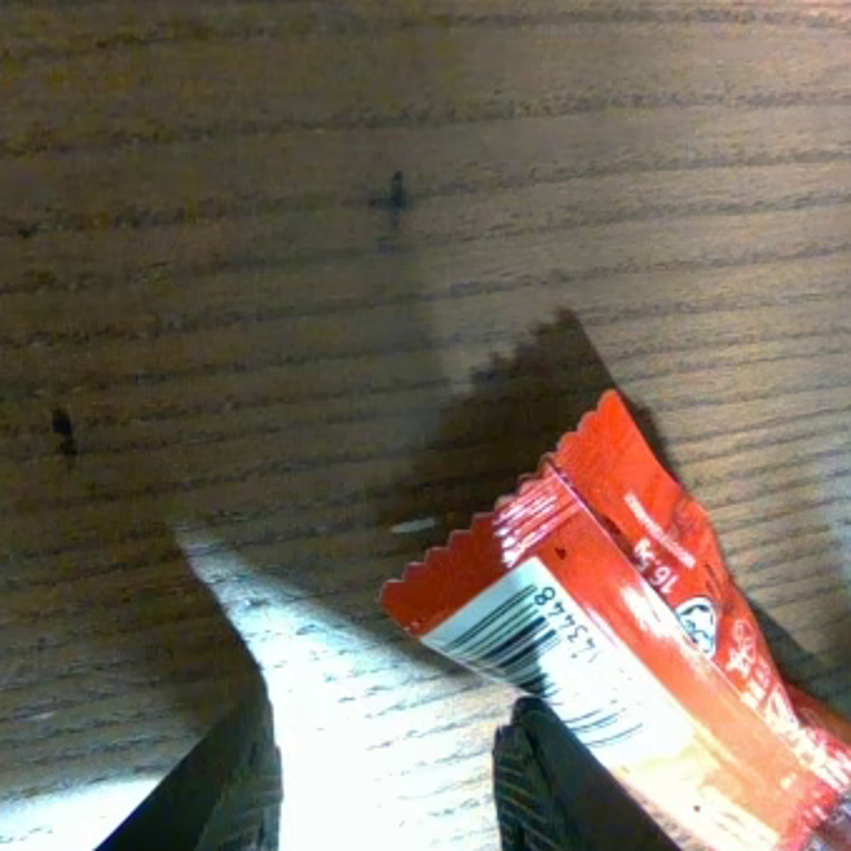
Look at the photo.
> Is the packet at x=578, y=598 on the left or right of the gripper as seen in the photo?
To center on the packet at x=578, y=598, the arm must translate right.
